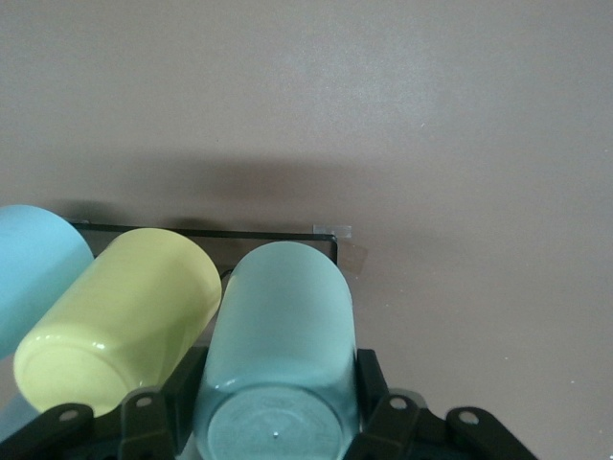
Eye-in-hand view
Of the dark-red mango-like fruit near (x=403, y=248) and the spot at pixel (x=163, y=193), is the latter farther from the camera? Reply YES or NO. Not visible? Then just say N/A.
N/A
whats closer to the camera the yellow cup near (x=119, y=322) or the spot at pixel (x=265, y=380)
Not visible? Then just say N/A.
the spot at pixel (x=265, y=380)
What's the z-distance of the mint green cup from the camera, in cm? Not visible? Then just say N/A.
approximately 11.8 cm
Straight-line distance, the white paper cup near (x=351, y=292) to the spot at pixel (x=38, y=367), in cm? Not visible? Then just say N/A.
N/A
